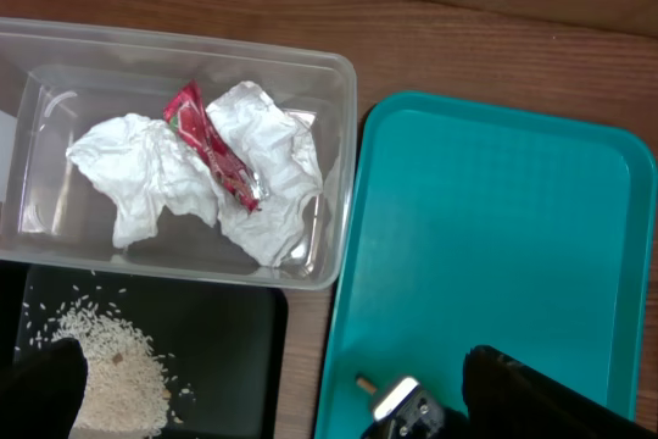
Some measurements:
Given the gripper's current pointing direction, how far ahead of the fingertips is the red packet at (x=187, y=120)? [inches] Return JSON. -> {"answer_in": 11.7}
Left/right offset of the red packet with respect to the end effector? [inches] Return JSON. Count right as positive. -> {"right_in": -3.3}
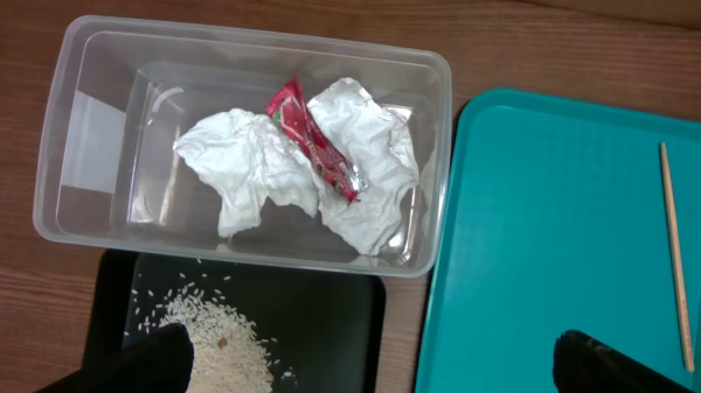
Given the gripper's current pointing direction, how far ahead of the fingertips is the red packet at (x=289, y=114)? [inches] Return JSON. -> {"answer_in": 11.6}
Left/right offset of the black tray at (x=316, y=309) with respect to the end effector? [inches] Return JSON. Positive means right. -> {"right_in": -2.4}
